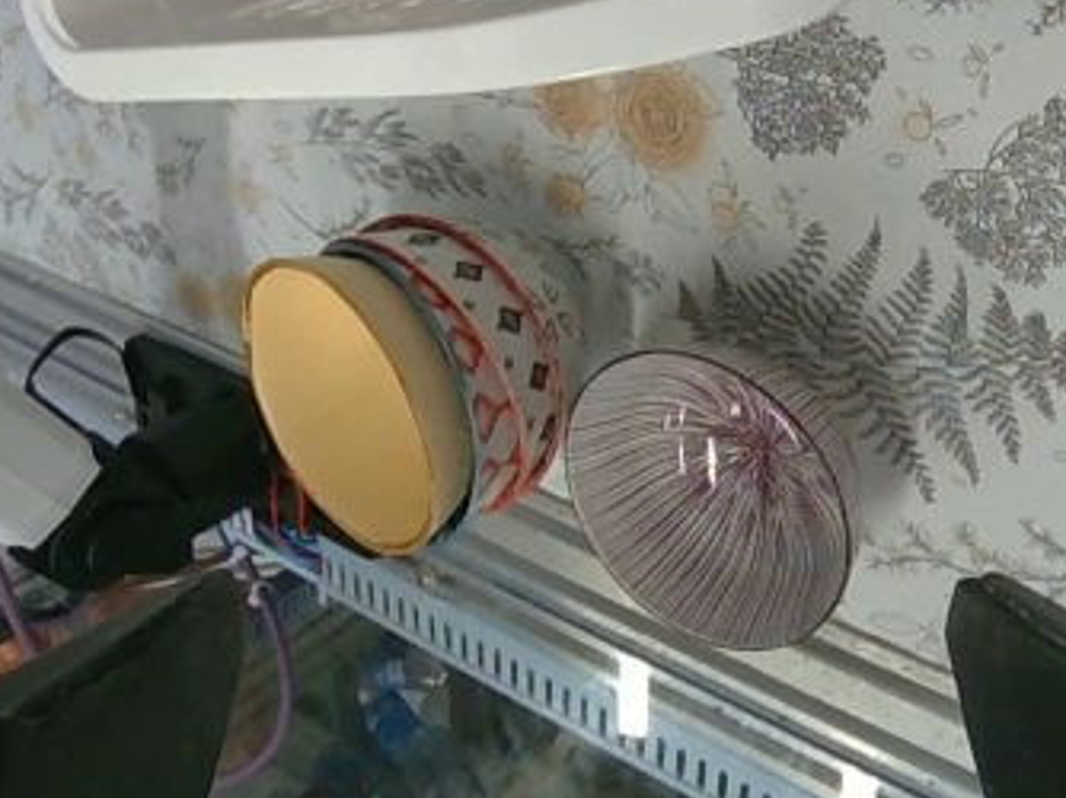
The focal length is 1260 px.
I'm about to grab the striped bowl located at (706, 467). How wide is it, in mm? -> Approx. 101 mm
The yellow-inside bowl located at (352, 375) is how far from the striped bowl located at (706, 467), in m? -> Approx. 0.139 m
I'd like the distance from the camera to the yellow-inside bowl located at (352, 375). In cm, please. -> Approx. 43.0 cm
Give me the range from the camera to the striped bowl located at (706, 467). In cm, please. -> Approx. 47.7 cm
